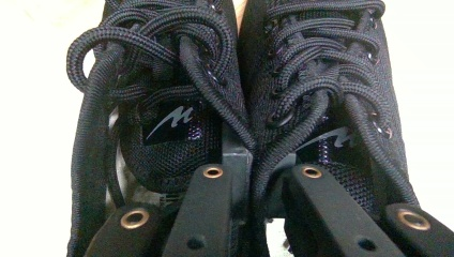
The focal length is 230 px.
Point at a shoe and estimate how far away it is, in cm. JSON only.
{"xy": [160, 88], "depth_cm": 9.9}
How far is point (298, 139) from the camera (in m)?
0.083
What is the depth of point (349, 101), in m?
0.088
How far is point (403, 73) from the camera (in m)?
0.197
